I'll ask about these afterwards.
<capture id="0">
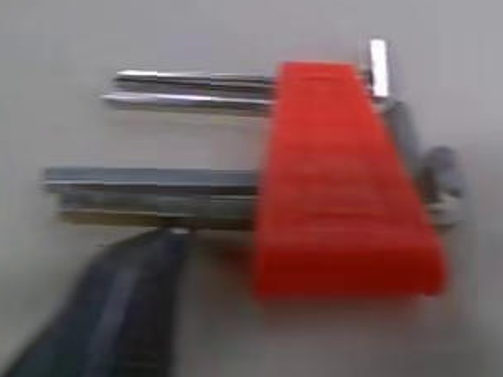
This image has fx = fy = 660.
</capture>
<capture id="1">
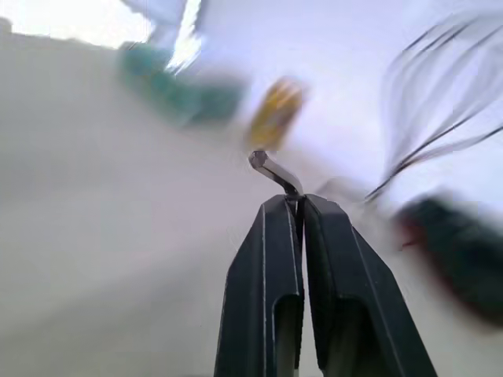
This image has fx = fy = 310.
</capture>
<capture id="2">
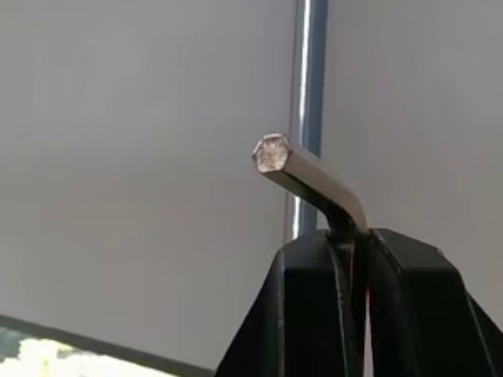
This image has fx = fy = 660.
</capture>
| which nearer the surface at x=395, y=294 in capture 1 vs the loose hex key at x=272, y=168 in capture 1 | the surface at x=395, y=294 in capture 1 |
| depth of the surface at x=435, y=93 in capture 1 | 544 mm |
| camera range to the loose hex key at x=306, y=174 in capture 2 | 87 mm |
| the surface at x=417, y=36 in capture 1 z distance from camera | 532 mm |
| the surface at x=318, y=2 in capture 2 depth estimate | 821 mm |
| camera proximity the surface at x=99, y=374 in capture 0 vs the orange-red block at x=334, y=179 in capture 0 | the surface at x=99, y=374 in capture 0 |
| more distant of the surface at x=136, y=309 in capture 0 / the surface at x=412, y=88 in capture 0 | the surface at x=412, y=88 in capture 0 |
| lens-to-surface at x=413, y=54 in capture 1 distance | 547 mm |
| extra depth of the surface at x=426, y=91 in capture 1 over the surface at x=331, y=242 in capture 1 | 481 mm |
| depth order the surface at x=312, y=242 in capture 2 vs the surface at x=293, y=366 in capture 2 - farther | the surface at x=312, y=242 in capture 2 |
